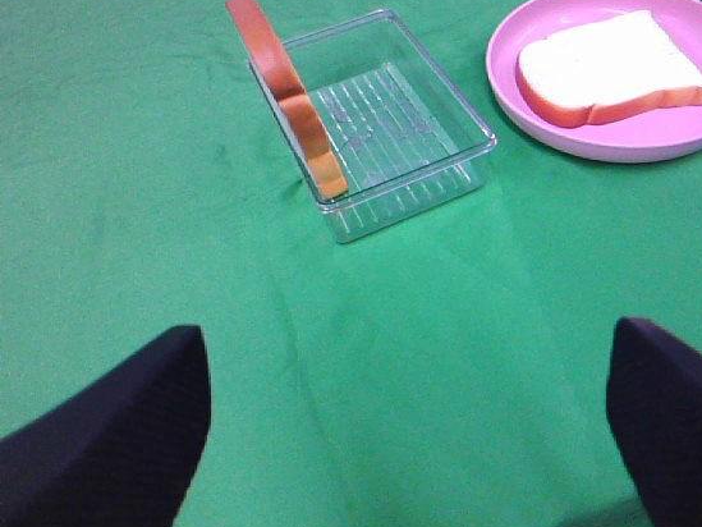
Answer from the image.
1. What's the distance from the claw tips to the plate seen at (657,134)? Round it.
42 cm
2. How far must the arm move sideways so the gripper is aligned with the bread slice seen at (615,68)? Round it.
17 cm right
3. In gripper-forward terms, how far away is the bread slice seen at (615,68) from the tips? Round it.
41 cm
